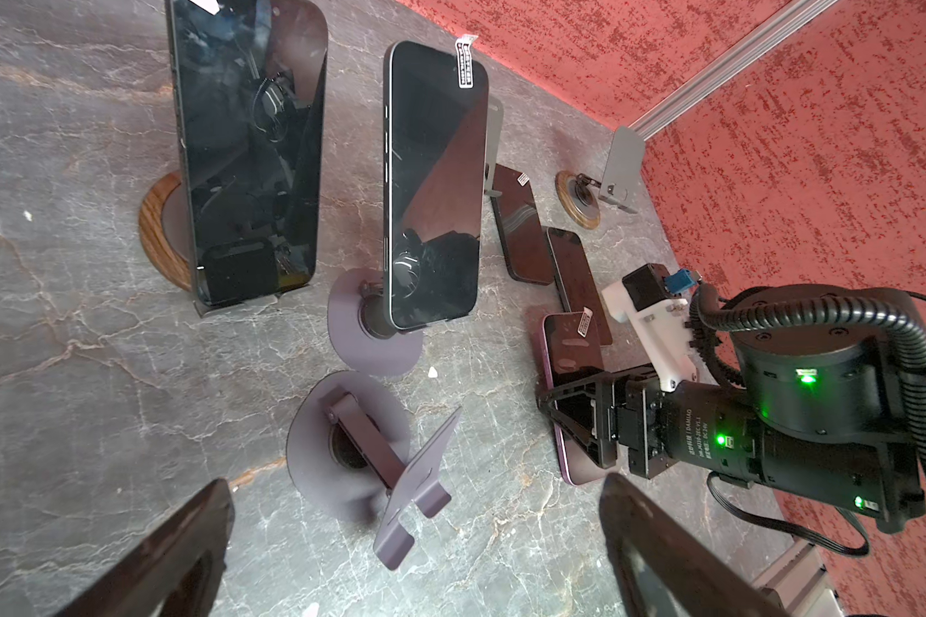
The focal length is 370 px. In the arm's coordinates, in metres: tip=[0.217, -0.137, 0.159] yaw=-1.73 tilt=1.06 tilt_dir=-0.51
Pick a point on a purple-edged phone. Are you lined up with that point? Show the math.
Purple-edged phone: pixel (572, 355)
Spot straight below the gripper: (268, 502)
Gap right in the picture ≈ 0.252 m
Gap up in the picture ≈ 0.114 m
Picture right, in the arm's axes = (cos(yaw), sin(yaw)) = (cos(-1.73), sin(-1.73)) = (-0.159, -0.987)
Picture up, in the arm's axes = (-sin(yaw), cos(yaw)) = (0.987, -0.159)
Move = gap right × picture right + gap up × picture up = 0.252 × (-0.159, -0.987) + 0.114 × (0.987, -0.159) = (0.072, -0.267) m
Target = tip + move = (0.217, -0.137) + (0.072, -0.267) = (0.289, -0.404) m
Distance to move = √(0.072² + (-0.267)²) = 0.277 m
Lined up (within 0.02 m)? 0.277 ≥ 0.02, so no
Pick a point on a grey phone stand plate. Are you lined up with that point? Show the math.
Grey phone stand plate: pixel (345, 492)
Spot straight below the gripper: (268, 502)
Gap right in the picture ≈ 0.046 m
Gap up in the picture ≈ 0.005 m
Picture right, in the arm's axes = (cos(yaw), sin(yaw)) = (cos(-1.73), sin(-1.73)) = (-0.159, -0.987)
Picture up, in the arm's axes = (-sin(yaw), cos(yaw)) = (0.987, -0.159)
Move = gap right × picture right + gap up × picture up = 0.046 × (-0.159, -0.987) + 0.005 × (0.987, -0.159) = (-0.002, -0.046) m
Target = tip + move = (0.217, -0.137) + (-0.002, -0.046) = (0.215, -0.183) m
Distance to move = √((-0.002)² + (-0.046)²) = 0.046 m
Lined up (within 0.02 m)? 0.046 ≥ 0.02, so no
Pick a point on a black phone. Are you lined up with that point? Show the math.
Black phone: pixel (246, 35)
Spot straight below the gripper: (268, 502)
Gap right in the picture ≈ -0.069 m
Gap up in the picture ≈ 0.171 m
Picture right, in the arm's axes = (cos(yaw), sin(yaw)) = (cos(-1.73), sin(-1.73)) = (-0.159, -0.987)
Picture up, in the arm's axes = (-sin(yaw), cos(yaw)) = (0.987, -0.159)
Move = gap right × picture right + gap up × picture up = -0.069 × (-0.159, -0.987) + 0.171 × (0.987, -0.159) = (0.180, 0.041) m
Target = tip + move = (0.217, -0.137) + (0.180, 0.041) = (0.397, -0.096) m
Distance to move = √(0.180² + 0.041²) = 0.185 m
Lined up (within 0.02 m)? 0.185 ≥ 0.02, so no
